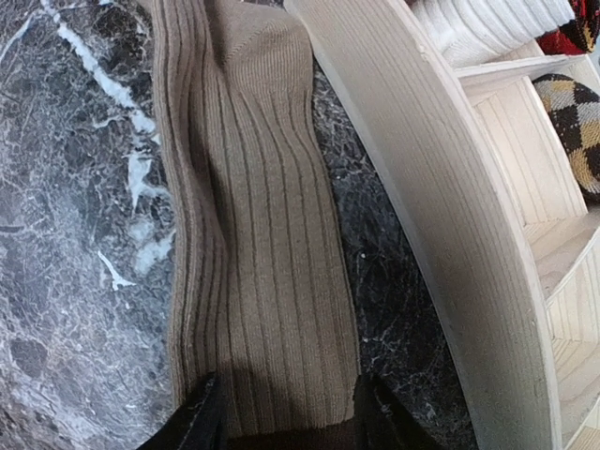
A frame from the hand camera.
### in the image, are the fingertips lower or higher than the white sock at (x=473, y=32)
lower

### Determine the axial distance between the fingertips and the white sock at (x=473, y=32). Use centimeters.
5.7

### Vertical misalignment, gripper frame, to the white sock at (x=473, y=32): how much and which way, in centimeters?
up by 11.4

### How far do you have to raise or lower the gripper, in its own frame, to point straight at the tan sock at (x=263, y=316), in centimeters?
up by 1.4

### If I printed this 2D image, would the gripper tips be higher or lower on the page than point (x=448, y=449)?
higher

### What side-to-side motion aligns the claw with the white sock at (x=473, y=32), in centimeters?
right by 7.1

